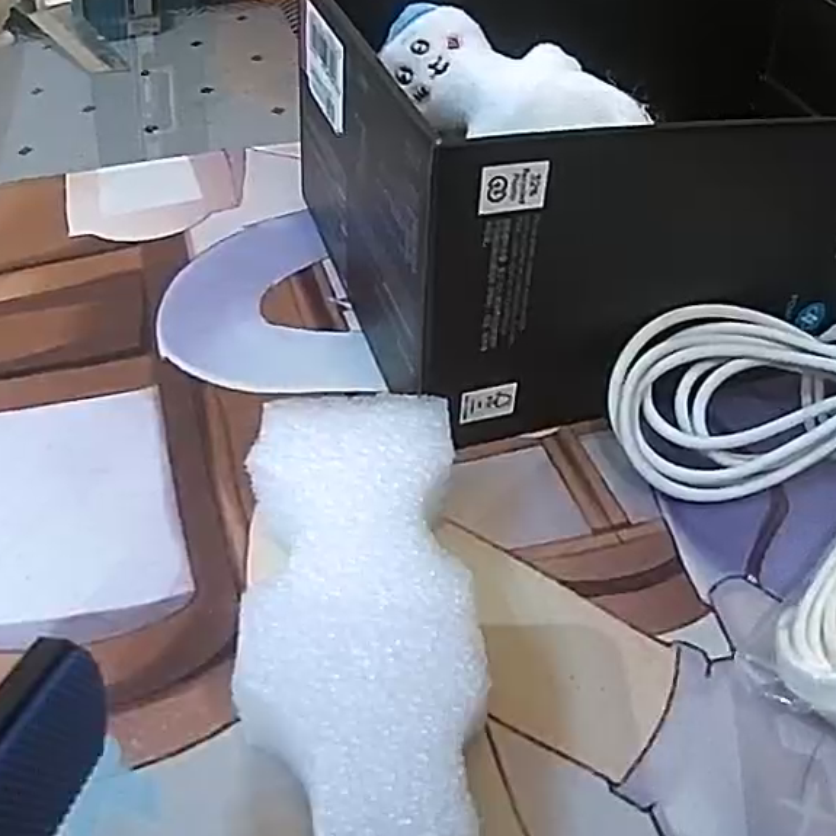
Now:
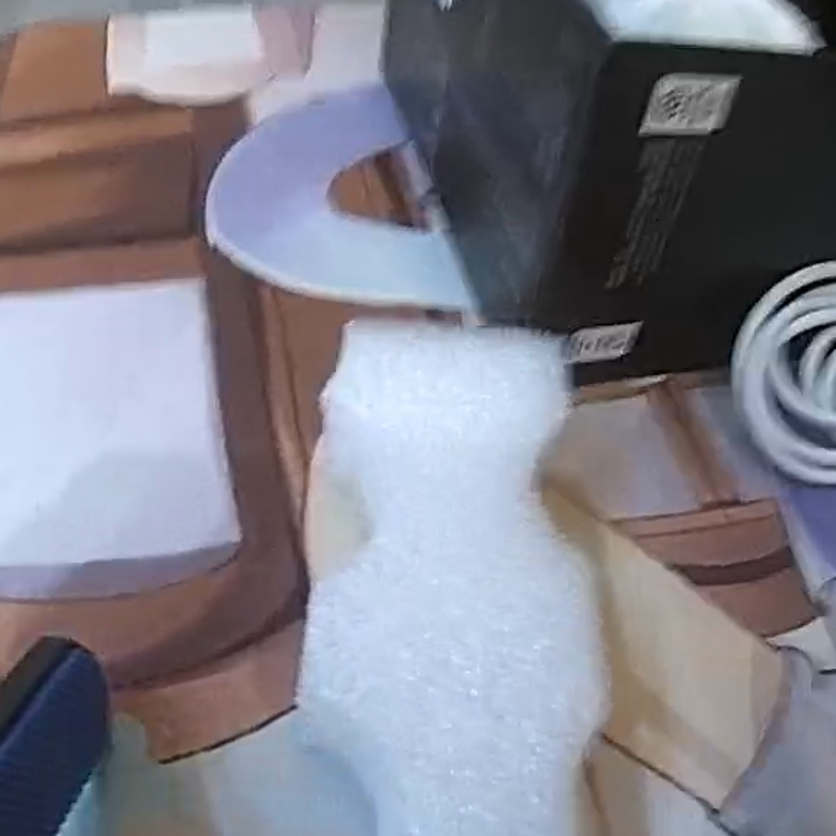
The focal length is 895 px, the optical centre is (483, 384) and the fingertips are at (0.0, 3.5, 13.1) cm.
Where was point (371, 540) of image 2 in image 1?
[285, 567]
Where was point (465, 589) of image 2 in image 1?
[363, 598]
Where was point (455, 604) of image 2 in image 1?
[354, 610]
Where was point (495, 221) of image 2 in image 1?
[388, 311]
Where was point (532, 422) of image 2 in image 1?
[421, 466]
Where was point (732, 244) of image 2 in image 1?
[595, 303]
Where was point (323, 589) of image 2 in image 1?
[246, 607]
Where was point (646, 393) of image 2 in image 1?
[541, 443]
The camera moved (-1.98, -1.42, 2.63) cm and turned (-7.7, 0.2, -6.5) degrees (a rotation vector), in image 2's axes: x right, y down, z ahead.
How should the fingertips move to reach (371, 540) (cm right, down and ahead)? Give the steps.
Same point in image 1: (285, 567)
Lens distortion: small
Corrected for the turn = (285, 567) rotated by (7.7, -0.2, 6.5) degrees = (273, 421)
Shift in y = 421 − 540 = -119 px
Pixels from centre = 421 − 384 = 37 px
Depth = (focal length × move down − pixels from centre × move ahead) / shift = (895 × (-1.42) − 37 × 2.63) / (-119) = (-1270.9 − 97.31) / (-119) = -1368.21 / (-119) = 11.5 cm
Right of the camera = (x − centre x) × depth / focal length = (371 − 483) × 11.5 / 895 = -1.4 cm
Down from the camera = (y − centre y) × depth / focal length = (540 − 384) × 11.5 / 895 = 2.0 cm
Offset = (right, down, depth) − fingertips = (-1.4, 2.0, 11.5) − (0.0, 3.5, 13.1) = (-1.4, -1.5, -1.6) cm
Between the fingers? maybe
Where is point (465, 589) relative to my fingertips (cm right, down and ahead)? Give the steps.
Same point in image 1: (363, 598)
Lens distortion: small
Corrected for the turn = (363, 598) rotated by (7.7, -0.2, 6.5) degrees = (346, 460)
Shift in y = 460 − 589 = -129 px
Pixels from centre = 460 − 384 = 76 px
Depth = (focal length × move down − pixels from centre × move ahead) / shift = (895 × (-1.42) − 76 × 2.63) / (-129) = (-1270.9 − 199.88) / (-129) = -1470.78 / (-129) = 11.4 cm
Right of the camera = (x − centre x) × depth / focal length = (465 − 483) × 11.4 / 895 = -0.2 cm
Down from the camera = (y − centre y) × depth / focal length = (589 − 384) × 11.4 / 895 = 2.6 cm
Offset = (right, down, depth) − fingertips = (-0.2, 2.6, 11.4) − (0.0, 3.5, 13.1) = (-0.2, -0.9, -1.7) cm
Between the fingers? maybe
